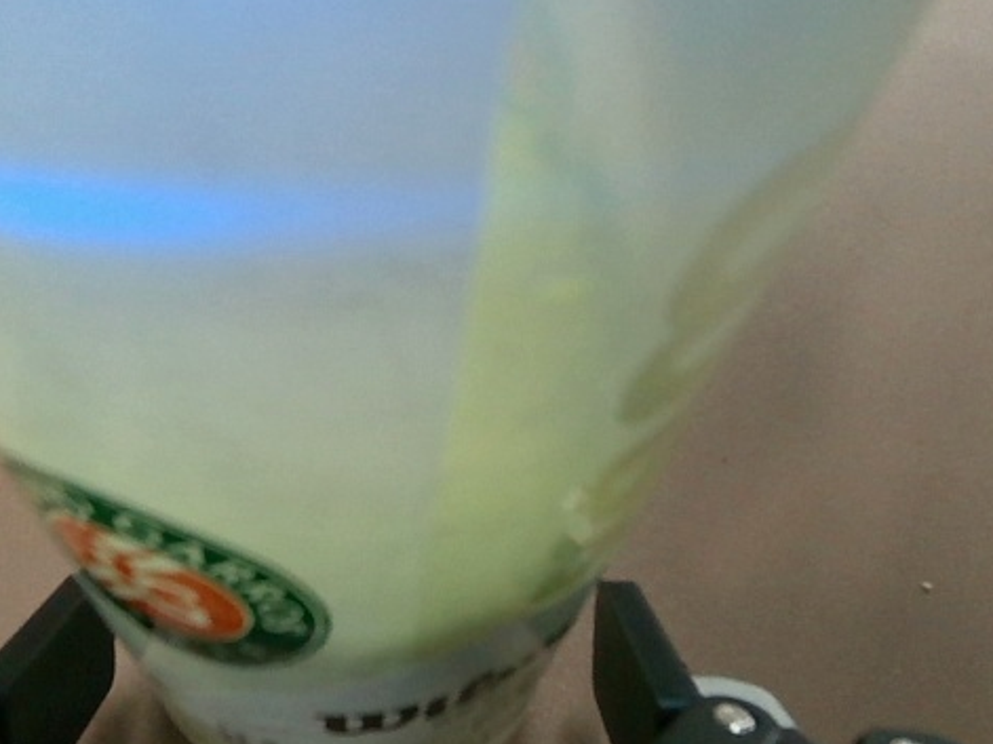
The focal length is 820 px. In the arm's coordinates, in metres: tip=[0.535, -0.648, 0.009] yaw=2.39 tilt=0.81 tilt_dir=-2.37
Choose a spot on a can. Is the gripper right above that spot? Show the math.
Can: pixel (359, 336)
Going straight down, the gripper lands at: (355, 631)
Error right in the image ~ 0.002 m
Error up in the image ~ -0.017 m (measured parallel to the ground, though from here the point appears above the landing spot)
Image right, in the arm's axes = (cos(yaw), sin(yaw)) = (cos(2.39), sin(2.39)) = (-0.731, 0.683)
Image up, in the arm's axes = (-sin(yaw), cos(yaw)) = (-0.683, -0.731)
Move = error right * image right + error up * image up = 0.002 * (-0.731, 0.683) + (-0.017) * (-0.683, -0.731) = (0.010, 0.014) m
Target = tip + move = (0.535, -0.648) + (0.010, 0.014) = (0.545, -0.634) m
Length of the move = sqrt(0.010**2 + 0.014**2) = 0.017 m
Lined up (within 0.02 m)? 0.017 < 0.02, so yes
